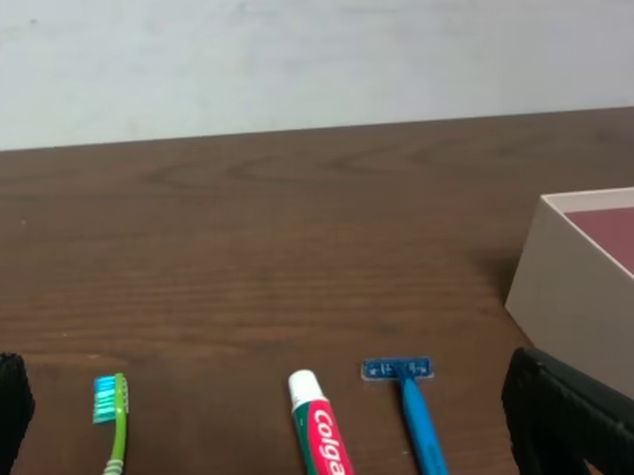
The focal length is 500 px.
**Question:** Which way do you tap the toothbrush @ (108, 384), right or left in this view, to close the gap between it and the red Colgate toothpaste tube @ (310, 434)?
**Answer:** Right

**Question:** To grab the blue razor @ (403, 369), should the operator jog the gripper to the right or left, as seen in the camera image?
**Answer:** Right

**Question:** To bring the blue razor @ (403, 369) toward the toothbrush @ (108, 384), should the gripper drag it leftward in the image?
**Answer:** Yes

